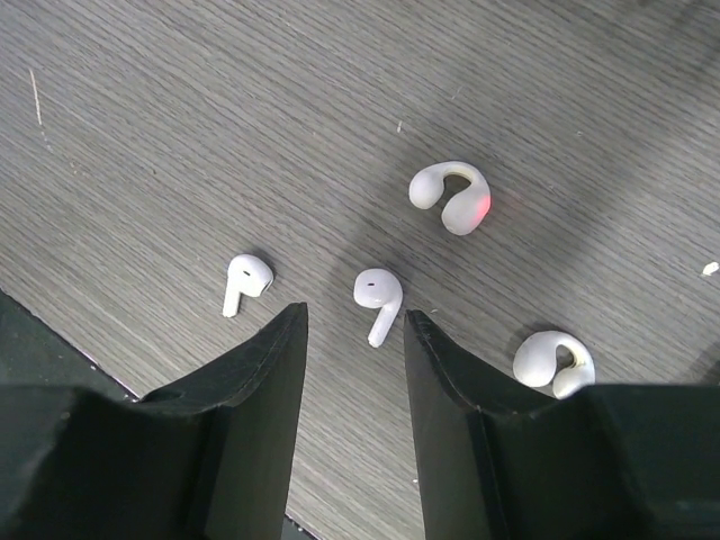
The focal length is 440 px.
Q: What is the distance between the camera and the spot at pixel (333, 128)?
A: 0.165 metres.
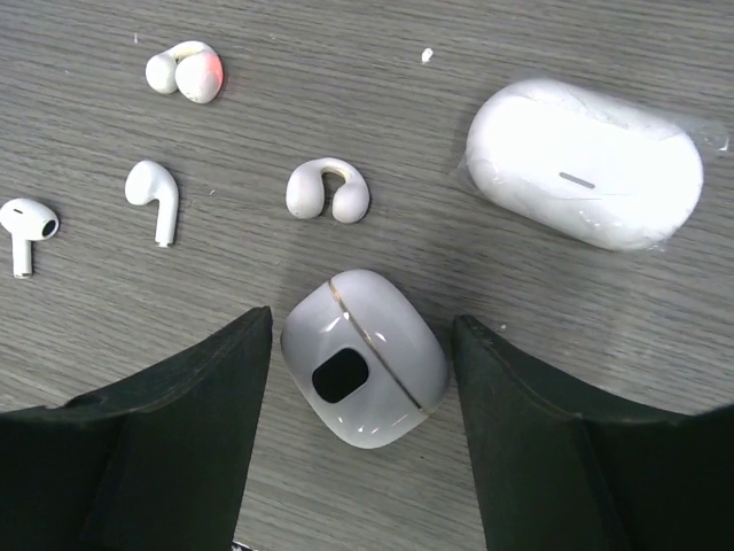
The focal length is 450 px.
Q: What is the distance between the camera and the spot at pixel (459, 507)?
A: 0.152 metres.
